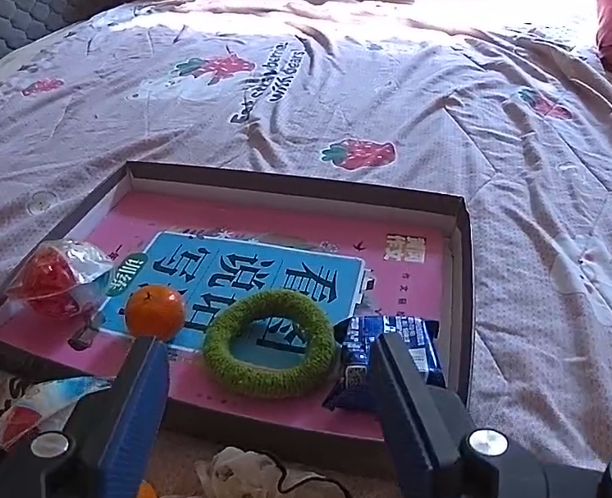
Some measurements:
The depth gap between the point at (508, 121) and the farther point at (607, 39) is 15.9 centimeters.
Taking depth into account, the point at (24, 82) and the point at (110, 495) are 78.5 centimeters apart.
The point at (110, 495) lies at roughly 7.3 centimeters from the camera.
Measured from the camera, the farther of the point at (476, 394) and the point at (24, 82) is the point at (24, 82).
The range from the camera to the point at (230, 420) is 23.3 centimeters.
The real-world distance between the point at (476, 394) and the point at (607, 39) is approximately 74.2 centimeters.
